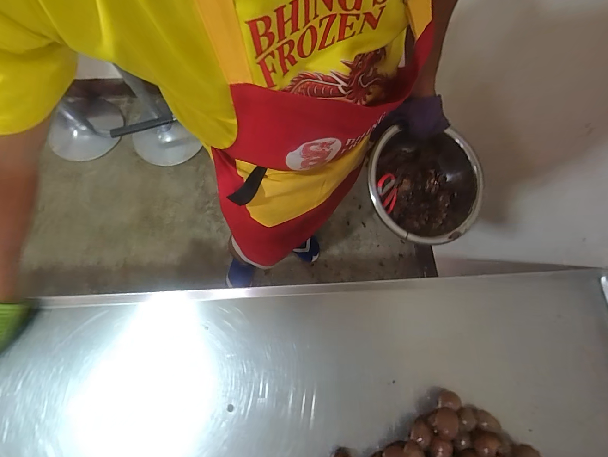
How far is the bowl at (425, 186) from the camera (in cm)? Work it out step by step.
Edges: (447, 128), (447, 243)
True size ≈ 26.8 cm
Apparent size = 243 - 128 = 115 px
Focal length ≈ 290 px
Distance = focal length · true size / apparent size = 290 · 26.8 / 115 = 67.6 cm
